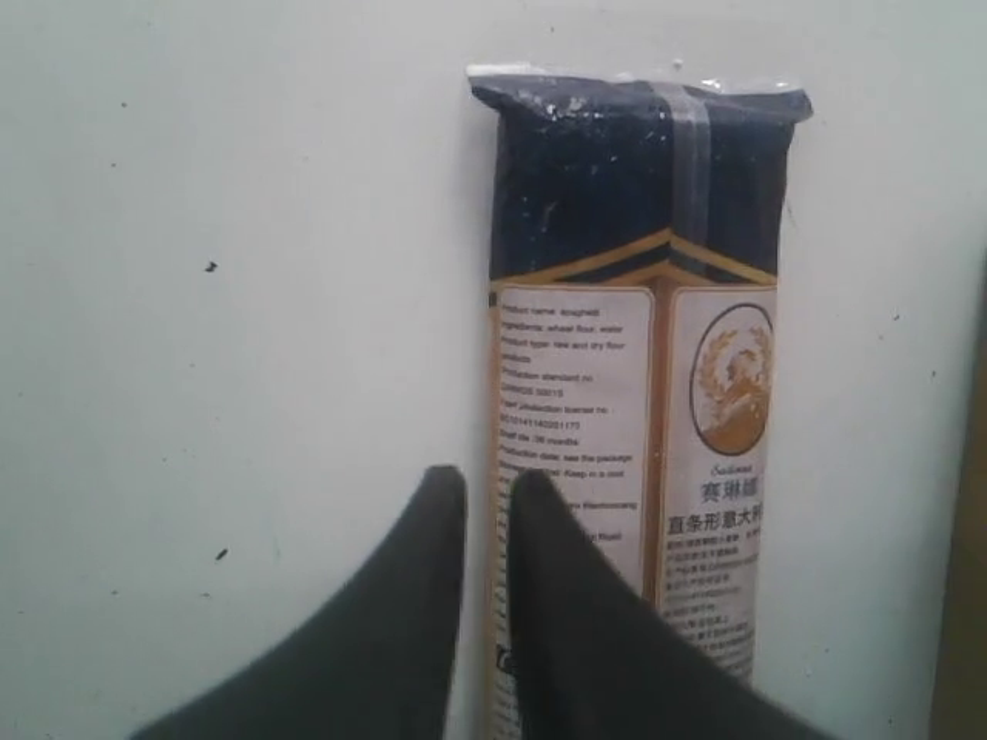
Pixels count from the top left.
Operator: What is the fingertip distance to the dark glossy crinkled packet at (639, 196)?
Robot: 11.0 cm
